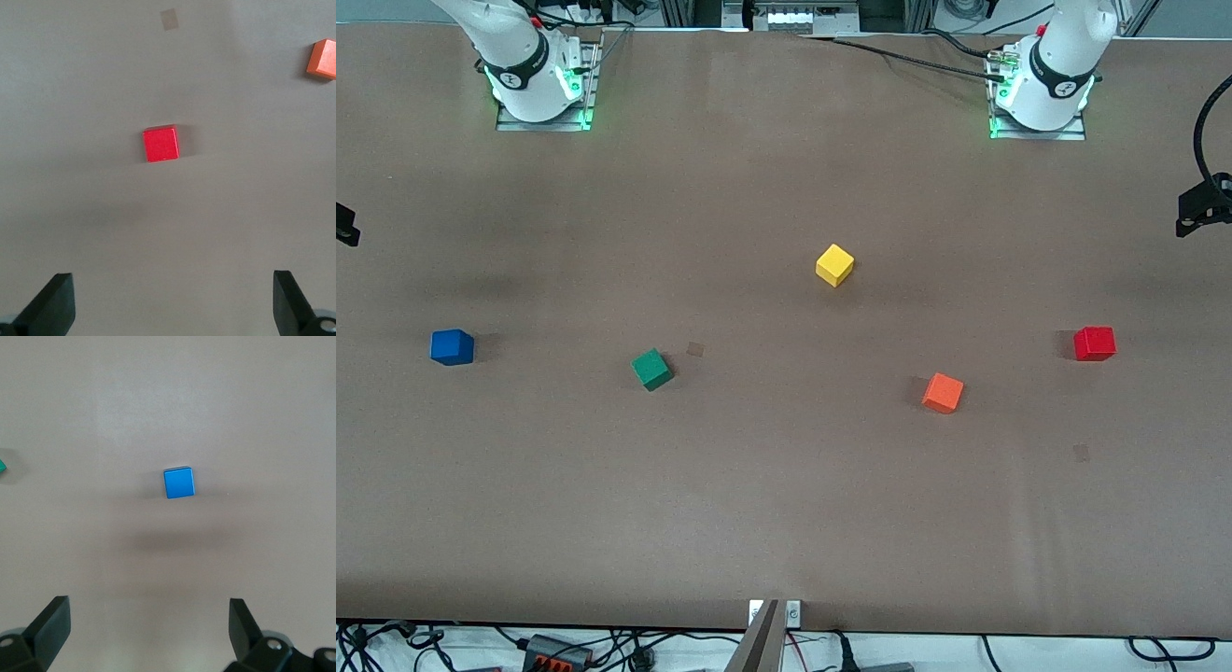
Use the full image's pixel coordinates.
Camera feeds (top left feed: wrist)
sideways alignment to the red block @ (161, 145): Left by 4.5 cm.
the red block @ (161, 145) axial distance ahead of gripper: 36.1 cm.
